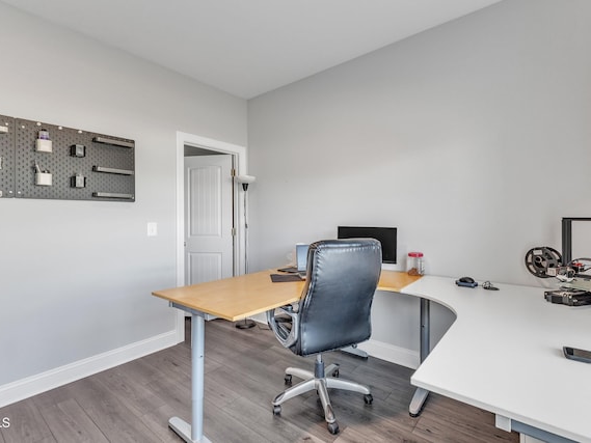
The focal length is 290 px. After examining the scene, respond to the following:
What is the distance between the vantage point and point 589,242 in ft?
5.55

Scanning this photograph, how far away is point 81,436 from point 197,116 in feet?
9.26

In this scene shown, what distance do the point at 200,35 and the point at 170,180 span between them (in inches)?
52.6

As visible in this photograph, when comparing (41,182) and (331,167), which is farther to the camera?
(331,167)

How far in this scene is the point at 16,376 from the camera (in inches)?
83.0

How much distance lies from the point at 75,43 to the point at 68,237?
154cm

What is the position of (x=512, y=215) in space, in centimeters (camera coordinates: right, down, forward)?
(151, -4, 195)

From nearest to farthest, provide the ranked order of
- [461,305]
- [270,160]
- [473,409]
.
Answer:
[461,305] → [473,409] → [270,160]

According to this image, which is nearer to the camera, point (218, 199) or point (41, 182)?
point (41, 182)

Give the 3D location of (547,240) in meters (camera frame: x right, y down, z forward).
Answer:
(1.66, 0.12, 1.83)

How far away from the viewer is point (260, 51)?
266cm

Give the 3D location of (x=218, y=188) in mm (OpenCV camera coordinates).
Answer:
(-950, -416, 3668)

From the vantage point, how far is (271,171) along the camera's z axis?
3501mm

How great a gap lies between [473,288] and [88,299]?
2.92 meters

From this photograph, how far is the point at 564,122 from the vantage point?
1762 millimetres

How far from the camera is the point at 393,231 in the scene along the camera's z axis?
2436 millimetres

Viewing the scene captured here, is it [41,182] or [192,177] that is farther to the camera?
[192,177]

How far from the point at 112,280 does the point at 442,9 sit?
3412mm

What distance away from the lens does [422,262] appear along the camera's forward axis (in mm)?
2350

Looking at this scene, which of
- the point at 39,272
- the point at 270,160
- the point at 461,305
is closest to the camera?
the point at 461,305

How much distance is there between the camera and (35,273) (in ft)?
7.22

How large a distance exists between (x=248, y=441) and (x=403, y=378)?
126 centimetres

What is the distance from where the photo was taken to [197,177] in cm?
378
